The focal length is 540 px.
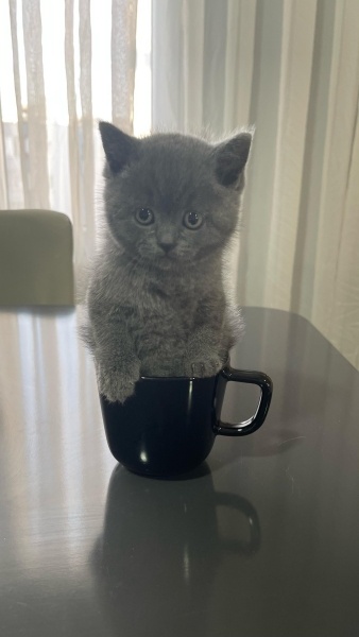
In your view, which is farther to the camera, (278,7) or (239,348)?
(278,7)

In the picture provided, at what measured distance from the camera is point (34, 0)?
4.99 feet

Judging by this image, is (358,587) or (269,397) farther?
(269,397)

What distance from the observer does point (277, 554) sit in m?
0.41

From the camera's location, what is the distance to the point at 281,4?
1.55 m

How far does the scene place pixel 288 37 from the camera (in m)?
1.56

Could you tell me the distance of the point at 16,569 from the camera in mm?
391

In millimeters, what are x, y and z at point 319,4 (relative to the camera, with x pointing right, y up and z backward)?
(405, 910, -1561)

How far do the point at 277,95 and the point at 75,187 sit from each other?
676 mm

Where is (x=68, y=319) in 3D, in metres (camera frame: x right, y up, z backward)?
(-0.20, 0.00, -0.98)

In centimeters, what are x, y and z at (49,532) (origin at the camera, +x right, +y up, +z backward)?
(-11, -17, -44)

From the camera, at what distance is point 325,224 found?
171cm

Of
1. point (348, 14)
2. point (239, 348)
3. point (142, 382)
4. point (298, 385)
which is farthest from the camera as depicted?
point (348, 14)

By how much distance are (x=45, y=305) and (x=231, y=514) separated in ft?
2.26

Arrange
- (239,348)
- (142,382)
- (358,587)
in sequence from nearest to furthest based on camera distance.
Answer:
(358,587), (142,382), (239,348)

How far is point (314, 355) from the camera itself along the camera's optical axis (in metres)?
0.86

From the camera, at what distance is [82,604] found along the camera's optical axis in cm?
36

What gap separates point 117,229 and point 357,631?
35 centimetres

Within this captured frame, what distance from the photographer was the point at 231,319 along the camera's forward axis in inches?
21.5

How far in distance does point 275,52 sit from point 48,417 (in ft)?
4.54

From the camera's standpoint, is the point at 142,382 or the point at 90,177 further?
the point at 90,177

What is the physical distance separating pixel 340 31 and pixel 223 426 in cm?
145

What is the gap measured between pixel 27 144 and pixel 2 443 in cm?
128
